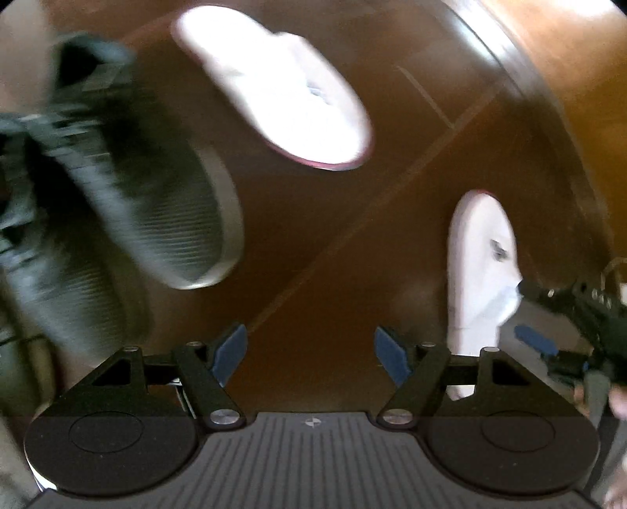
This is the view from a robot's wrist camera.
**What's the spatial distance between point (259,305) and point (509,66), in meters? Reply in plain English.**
In the real scene, point (259,305) and point (509,66) are separated by 0.726 meters, point to point.

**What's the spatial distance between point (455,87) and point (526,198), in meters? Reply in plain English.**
In the real scene, point (455,87) and point (526,198) are separated by 0.232 meters, point to point.

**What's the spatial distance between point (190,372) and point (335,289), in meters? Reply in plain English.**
In the real scene, point (190,372) and point (335,289) are separated by 0.220 meters, point to point.

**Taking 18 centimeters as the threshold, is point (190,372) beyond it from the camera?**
no

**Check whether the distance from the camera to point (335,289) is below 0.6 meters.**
yes

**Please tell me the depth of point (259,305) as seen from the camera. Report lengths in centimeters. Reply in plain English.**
From the lens, point (259,305) is about 26.7 centimeters away.

